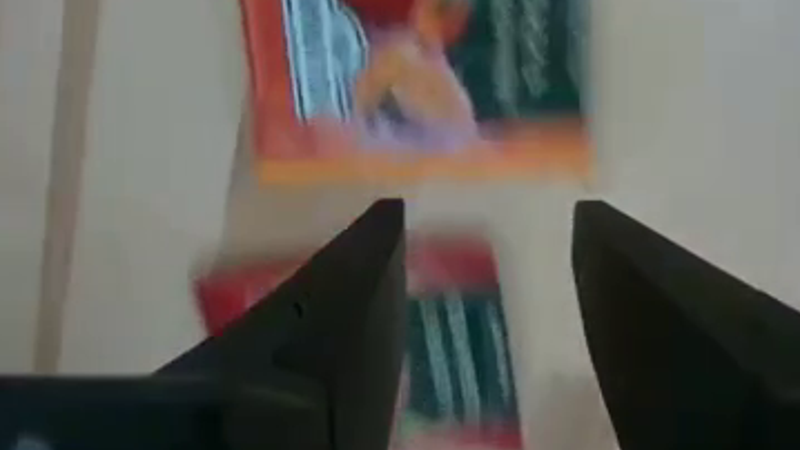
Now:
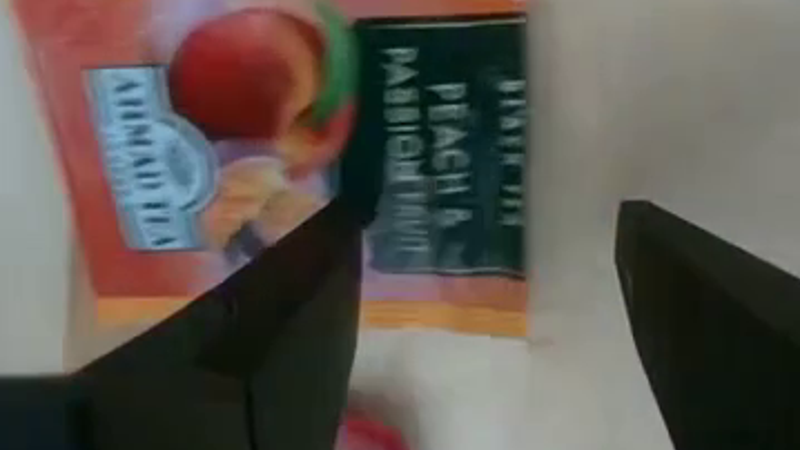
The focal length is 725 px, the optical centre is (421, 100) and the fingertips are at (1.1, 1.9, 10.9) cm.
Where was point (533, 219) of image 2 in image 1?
[589, 84]
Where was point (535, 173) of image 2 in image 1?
[589, 50]
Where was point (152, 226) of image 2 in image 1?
[314, 94]
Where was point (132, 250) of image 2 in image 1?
[295, 117]
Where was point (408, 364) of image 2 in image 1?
[496, 209]
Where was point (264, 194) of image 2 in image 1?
[402, 68]
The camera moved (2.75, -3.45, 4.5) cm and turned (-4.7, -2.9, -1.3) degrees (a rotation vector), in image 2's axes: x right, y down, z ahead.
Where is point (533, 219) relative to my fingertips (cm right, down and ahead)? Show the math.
In image 1: (589, 84)
Lens distortion: small
With the camera's turn undone = (589, 84) rotated by (4.7, 2.9, 1.3) degrees = (630, 28)
Disparity in y = 28 - 219 = -191 px
Pixels from centre = 28 - 100 = -72 px
Depth = (focal length * move down - pixels from centre * move ahead) / disparity = (725 * (-3.45) - (-72) * 4.5) / (-191) = (-2501.25 - (-324)) / (-191) = -2177.25 / (-191) = 11.4 cm
Right of the camera = (x - centre x) * depth / focal length = (533 - 421) * 11.4 / 725 = 1.8 cm
Down from the camera = (y - centre y) * depth / focal length = (219 - 100) * 11.4 / 725 = 1.9 cm
From the fingertips = (right, down, depth) - fingertips = (1.8, 1.9, 11.4) - (1.1, 1.9, 10.9) = (0.7, 0.0, 0.5) cm
Would the fingertips close on that exact spot? yes
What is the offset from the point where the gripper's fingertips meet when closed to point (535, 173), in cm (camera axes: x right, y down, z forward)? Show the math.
In image 1: (589, 50)
Lens distortion: small
With the camera's turn undone = (589, 50) rotated by (4.7, 2.9, 1.3) degrees = (632, -7)
Disparity in y = -7 - 173 = -180 px
Pixels from centre = -7 - 100 = -107 px
Depth = (focal length * move down - pixels from centre * move ahead) / disparity = (725 * (-3.45) - (-107) * 4.5) / (-180) = (-2501.25 - (-481.5)) / (-180) = -2019.75 / (-180) = 11.2 cm
Right of the camera = (x - centre x) * depth / focal length = (535 - 421) * 11.2 / 725 = 1.8 cm
Down from the camera = (y - centre y) * depth / focal length = (173 - 100) * 11.2 / 725 = 1.1 cm
From the fingertips = (right, down, depth) - fingertips = (1.8, 1.1, 11.2) - (1.1, 1.9, 10.9) = (0.7, -0.8, 0.3) cm
Would the fingertips close on that exact spot? maybe
